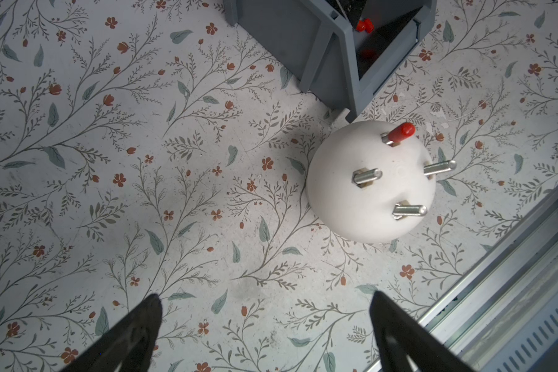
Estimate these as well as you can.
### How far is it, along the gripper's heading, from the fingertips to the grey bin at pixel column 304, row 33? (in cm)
20.4 centimetres.

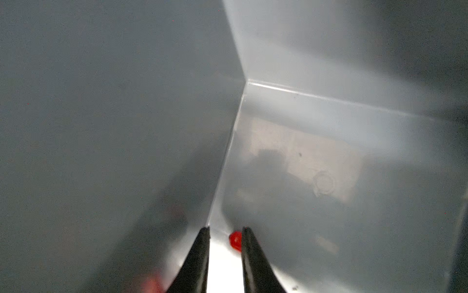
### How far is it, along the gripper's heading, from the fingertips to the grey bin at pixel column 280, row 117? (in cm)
4.3 centimetres.

